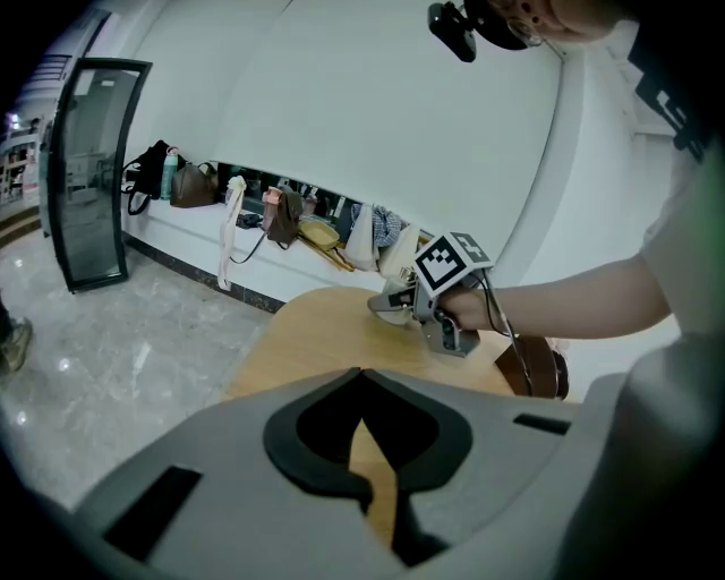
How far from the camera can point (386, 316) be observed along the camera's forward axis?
0.301 meters

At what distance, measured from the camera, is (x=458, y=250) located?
0.592 feet

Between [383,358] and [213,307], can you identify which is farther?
[213,307]

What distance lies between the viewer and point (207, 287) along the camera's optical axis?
2.417 feet

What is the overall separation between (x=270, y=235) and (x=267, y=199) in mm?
163

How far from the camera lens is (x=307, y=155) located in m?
0.650

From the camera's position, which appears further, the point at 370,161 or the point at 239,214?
the point at 370,161

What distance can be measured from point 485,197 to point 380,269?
70.1 centimetres

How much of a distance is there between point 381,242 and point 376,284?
0.179 meters

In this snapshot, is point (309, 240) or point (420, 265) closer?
point (420, 265)

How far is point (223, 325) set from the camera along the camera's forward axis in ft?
2.077

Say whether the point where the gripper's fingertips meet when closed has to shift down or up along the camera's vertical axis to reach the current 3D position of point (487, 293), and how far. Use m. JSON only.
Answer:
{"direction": "up", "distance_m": 0.045}

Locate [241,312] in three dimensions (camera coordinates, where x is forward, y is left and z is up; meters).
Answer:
(0.732, 0.590, -0.121)

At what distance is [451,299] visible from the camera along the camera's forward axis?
210mm

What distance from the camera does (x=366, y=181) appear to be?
2.333 feet

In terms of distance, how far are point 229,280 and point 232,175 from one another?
2.375 feet

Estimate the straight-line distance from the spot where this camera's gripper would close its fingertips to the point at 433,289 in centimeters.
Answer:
12.9

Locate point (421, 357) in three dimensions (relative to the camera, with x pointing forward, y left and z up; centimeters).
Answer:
(26.9, -10.1, -11.9)

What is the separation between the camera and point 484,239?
833 millimetres

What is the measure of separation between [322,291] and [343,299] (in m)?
0.043

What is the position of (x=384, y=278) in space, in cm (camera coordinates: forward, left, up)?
(71.2, -9.3, 3.9)

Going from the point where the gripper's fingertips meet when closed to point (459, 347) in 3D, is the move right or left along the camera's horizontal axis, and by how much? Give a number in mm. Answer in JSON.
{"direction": "right", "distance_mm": 124}

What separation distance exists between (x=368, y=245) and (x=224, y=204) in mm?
907

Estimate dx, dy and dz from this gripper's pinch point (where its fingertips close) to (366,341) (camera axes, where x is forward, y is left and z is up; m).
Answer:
(0.145, 0.002, -0.030)

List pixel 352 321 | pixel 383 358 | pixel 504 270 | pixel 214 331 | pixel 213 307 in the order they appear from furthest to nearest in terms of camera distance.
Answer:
pixel 504 270 → pixel 213 307 → pixel 214 331 → pixel 352 321 → pixel 383 358

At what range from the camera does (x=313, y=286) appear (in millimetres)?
724

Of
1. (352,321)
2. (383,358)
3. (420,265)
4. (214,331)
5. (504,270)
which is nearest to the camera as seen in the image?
(420,265)
